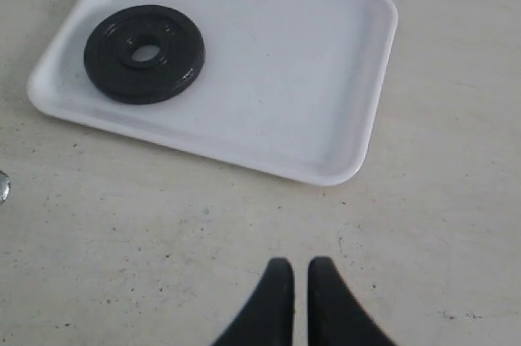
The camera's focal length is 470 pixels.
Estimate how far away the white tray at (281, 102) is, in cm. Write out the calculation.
Real size: about 26.2 cm
Edge pixels: (66, 20), (379, 95)
Size in pixels = sqrt((379 - 66)^2 + (95 - 20)^2) = 322 px
Depth = focal length * real size / size in pixels = 470 * 26.2 / 322 = 38.2 cm
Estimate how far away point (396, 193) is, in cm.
34.0
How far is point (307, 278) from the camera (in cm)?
10.3
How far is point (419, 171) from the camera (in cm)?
34.9
